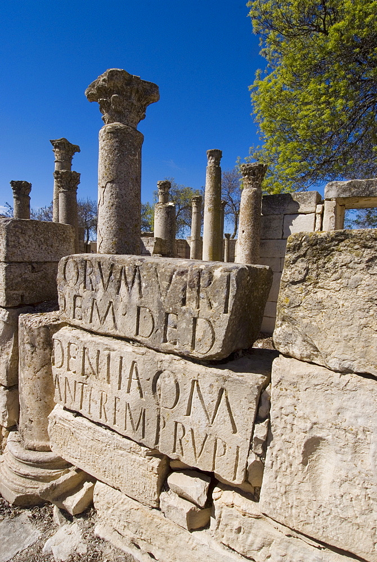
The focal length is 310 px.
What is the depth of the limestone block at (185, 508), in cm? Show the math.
Endpoints: (159, 499), (209, 521)
Real span ≈ 33.5 cm
Span in the image = √((209 - 159)² + (521 - 499)²) = 55 px
Depth = focal length × real span / span in the image = 310 × 33.5 / 55 = 188.8 cm
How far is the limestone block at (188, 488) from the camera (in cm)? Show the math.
Endpoints: (167, 477), (207, 497)
Real span ≈ 27.6 cm
Span in the image = √((207 - 167)² + (497 - 477)²) = 45 px
Depth = focal length × real span / span in the image = 310 × 27.6 / 45 = 190.1 cm
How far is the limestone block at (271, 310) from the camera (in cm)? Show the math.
Endpoints: (271, 301), (269, 317)
Real span ≈ 33.5 cm
Span in the image = √((271 - 269)² + (317 - 301)²) = 16 px
Depth = focal length × real span / span in the image = 310 × 33.5 / 16 = 649.1 cm
